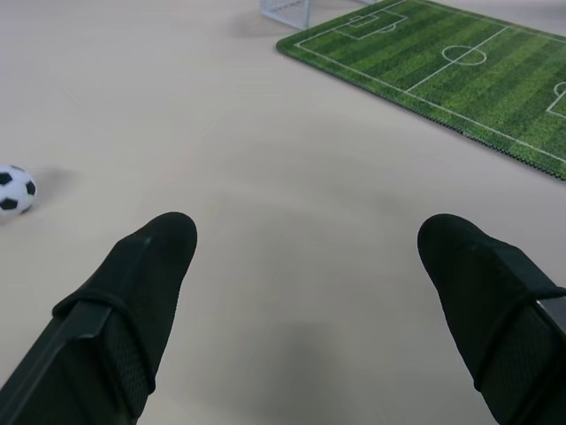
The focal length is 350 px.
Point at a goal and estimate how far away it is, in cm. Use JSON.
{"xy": [292, 12], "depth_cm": 32.2}
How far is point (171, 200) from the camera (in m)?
0.155
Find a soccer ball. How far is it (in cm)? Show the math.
Pixel: (19, 189)
Endpoints: (18, 167), (18, 213)
Size in pixels = 213 - 167 = 46 px
Actual size ≈ 2.0 cm
Distance = focal length * actual size / size in pixels = 350 * 2.0 / 46 = 15.2 cm
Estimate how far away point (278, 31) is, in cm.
29.1
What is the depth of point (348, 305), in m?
0.119
